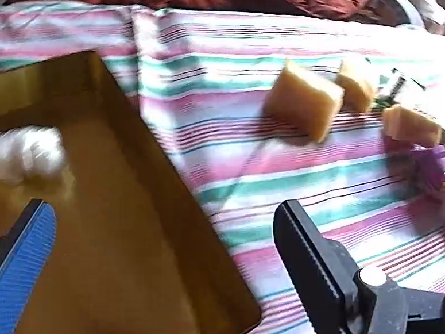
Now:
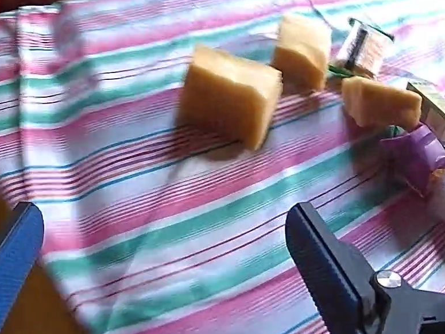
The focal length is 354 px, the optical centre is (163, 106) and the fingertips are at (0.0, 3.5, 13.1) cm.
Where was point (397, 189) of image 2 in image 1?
[417, 193]
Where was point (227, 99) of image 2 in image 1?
[306, 99]
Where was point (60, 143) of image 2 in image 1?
[169, 111]
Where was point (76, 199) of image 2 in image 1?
[183, 153]
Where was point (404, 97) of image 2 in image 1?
[429, 123]
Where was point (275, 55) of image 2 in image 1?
[337, 81]
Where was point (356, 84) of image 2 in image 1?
[395, 109]
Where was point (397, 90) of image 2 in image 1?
[424, 118]
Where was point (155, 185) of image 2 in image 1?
[246, 152]
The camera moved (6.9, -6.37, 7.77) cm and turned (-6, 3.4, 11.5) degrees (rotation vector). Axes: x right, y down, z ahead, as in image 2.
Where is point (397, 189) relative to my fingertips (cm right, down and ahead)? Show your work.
In image 1: (417, 193)
Lens distortion: too large to triangulate
Depth by eye ≈ 24.5 cm
Right of the camera ≈ 19.7 cm
Down from the camera ≈ 7.0 cm
From the fingertips = (right, down, depth) − fingertips = (19.7, 7.0, 24.5) − (0.0, 3.5, 13.1) = (19.7, 3.5, 11.4) cm
Between the fingers? no
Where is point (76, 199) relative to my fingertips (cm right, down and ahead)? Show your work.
In image 1: (183, 153)
Lens distortion: small
Without the rotation = (183, 153) rotated by (6, -3.4, -11.5) degrees = (167, 113)
Shift in x = 167 − 76 = 91 px
Pixels from centre = 167 − 163 = 4 px
Depth = (focal length × move right − pixels from centre × move ahead) ÷ shift = (354 × 6.9 − 4 × 7.77) ÷ 91 = (2442.6 − 31.08) ÷ 91 = 2411.52 ÷ 91 = 26.5 cm
Right of the camera ≈ -6.8 cm
Down from the camera ≈ 7.3 cm
From the fingertips = (right, down, depth) − fingertips = (-6.8, 7.3, 26.5) − (0.0, 3.5, 13.1) = (-6.8, 3.8, 13.4) cm
Between the fingers? no
